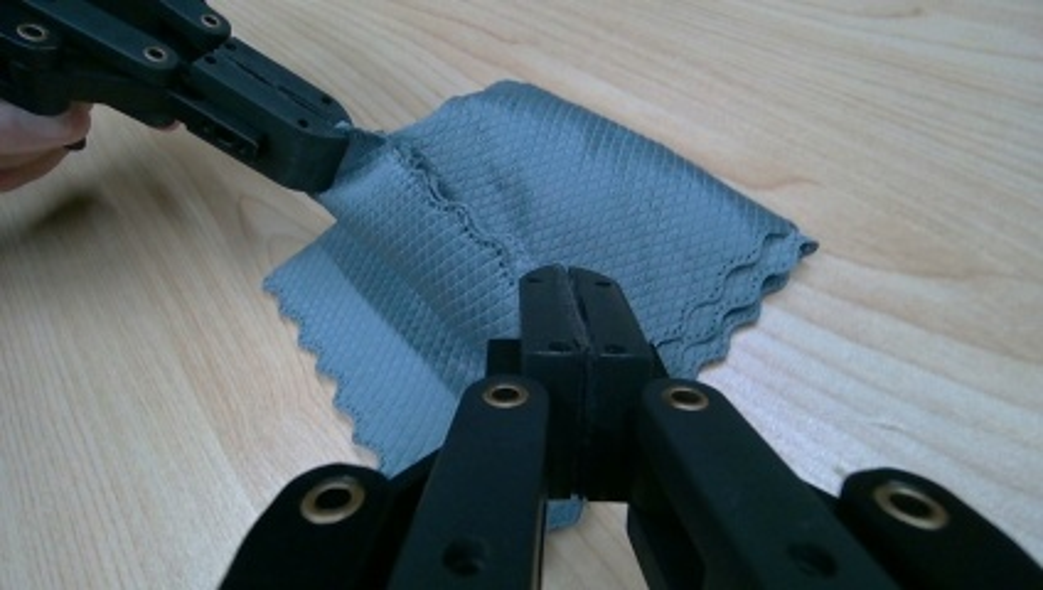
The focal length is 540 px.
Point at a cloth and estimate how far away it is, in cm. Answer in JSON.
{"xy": [512, 188], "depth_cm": 15.1}
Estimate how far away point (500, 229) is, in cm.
14.4
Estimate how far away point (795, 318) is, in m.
0.137
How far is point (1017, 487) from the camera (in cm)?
10.8
